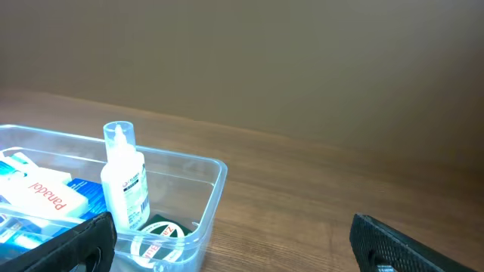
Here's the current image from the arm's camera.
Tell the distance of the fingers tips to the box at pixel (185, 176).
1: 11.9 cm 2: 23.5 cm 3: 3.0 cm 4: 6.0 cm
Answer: 2
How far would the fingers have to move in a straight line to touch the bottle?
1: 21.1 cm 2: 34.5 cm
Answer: 1
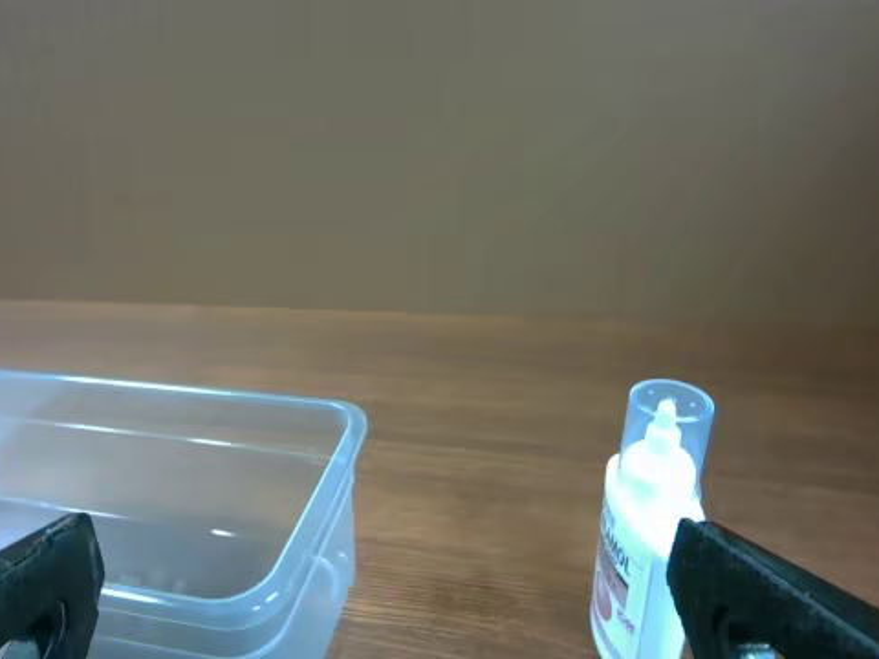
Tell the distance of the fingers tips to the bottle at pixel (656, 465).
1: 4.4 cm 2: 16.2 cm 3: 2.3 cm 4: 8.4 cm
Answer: 2
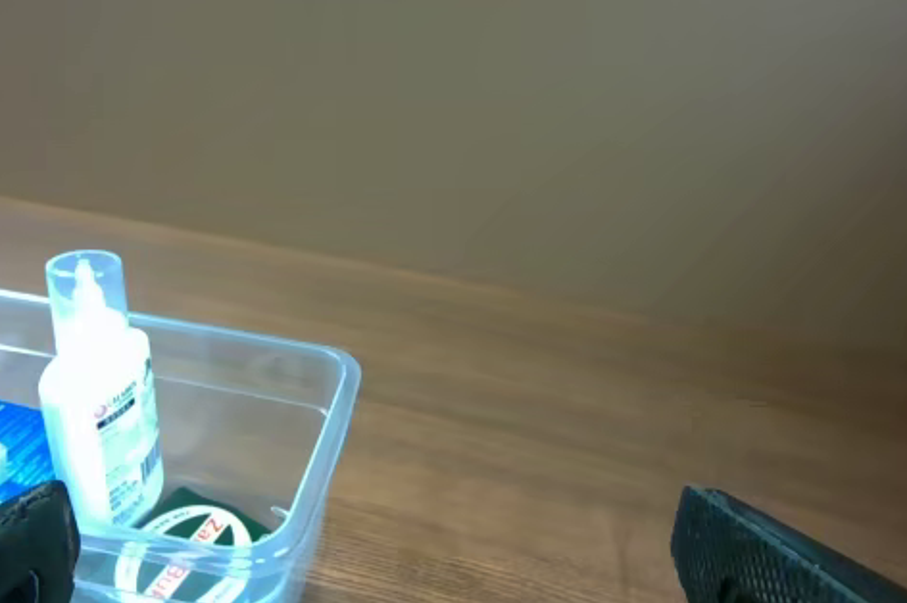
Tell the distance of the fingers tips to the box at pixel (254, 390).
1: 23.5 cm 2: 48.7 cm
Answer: 1
